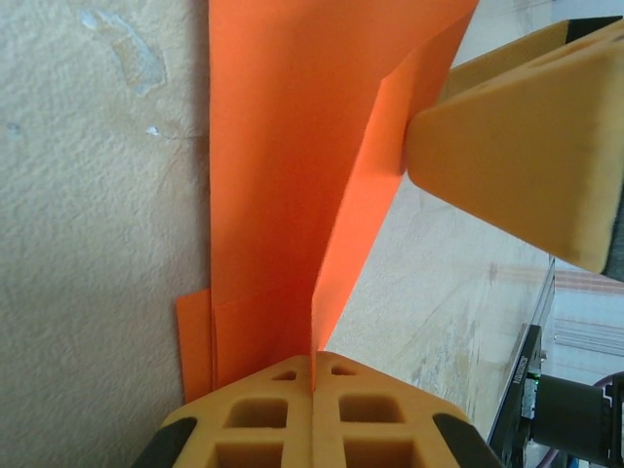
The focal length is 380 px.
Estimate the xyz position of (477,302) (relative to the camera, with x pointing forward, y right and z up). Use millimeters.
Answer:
(246, 110, -46)

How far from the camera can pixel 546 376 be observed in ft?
1.188

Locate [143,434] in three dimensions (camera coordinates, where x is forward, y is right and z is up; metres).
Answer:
(0.069, -0.030, -0.037)

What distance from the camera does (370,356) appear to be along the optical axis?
135 millimetres

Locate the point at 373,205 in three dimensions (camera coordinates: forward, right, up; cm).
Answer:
(9.9, 1.7, 0.7)

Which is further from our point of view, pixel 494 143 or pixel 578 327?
pixel 578 327

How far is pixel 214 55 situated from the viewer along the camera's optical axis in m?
0.075

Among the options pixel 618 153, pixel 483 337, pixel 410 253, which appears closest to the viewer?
pixel 618 153

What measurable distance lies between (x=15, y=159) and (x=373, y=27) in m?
0.086

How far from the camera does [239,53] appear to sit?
0.258ft

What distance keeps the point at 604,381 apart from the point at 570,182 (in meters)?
0.392

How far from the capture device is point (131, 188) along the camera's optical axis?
0.213 feet

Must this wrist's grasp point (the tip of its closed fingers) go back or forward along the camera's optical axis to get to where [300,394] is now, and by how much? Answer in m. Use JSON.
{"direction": "back", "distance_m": 0.023}

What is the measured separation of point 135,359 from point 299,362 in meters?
0.035

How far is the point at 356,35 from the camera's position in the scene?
98 millimetres

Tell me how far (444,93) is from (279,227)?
81 millimetres

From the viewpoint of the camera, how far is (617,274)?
6.2cm

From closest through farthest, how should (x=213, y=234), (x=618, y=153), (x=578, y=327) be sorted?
1. (x=618, y=153)
2. (x=213, y=234)
3. (x=578, y=327)

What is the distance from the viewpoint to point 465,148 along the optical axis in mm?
73

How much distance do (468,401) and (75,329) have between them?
9.68 inches

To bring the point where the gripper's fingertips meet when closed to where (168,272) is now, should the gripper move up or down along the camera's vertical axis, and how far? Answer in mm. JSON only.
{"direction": "up", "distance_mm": 27}

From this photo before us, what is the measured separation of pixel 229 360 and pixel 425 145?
63 mm

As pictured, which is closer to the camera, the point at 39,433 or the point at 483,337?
the point at 39,433

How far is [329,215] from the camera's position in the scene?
101mm

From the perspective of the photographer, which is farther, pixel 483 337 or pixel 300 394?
pixel 483 337

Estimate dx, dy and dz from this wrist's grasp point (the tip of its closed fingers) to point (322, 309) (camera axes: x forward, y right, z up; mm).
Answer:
(1, 3, 15)

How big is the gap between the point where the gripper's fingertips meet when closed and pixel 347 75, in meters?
0.076
